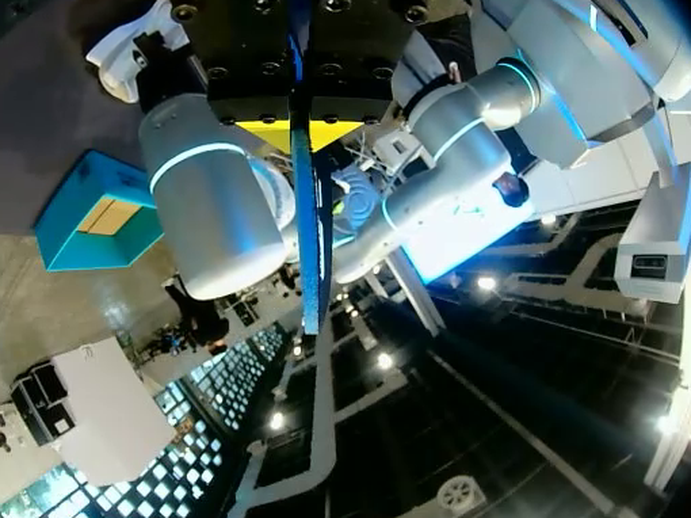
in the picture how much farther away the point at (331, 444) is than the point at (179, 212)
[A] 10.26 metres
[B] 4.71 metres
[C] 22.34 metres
B
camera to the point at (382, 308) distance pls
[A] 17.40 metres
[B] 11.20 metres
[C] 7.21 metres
C
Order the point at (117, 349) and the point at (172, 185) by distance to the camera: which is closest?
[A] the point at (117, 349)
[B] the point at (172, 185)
B
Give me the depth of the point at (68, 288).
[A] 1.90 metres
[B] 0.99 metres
A
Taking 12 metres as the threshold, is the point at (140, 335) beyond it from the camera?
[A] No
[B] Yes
A
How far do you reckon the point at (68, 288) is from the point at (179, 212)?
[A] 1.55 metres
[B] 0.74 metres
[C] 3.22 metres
C
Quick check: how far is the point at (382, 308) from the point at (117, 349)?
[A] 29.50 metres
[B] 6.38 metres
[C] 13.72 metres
B
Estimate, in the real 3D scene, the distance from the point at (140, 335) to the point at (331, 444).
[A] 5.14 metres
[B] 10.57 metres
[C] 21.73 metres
A
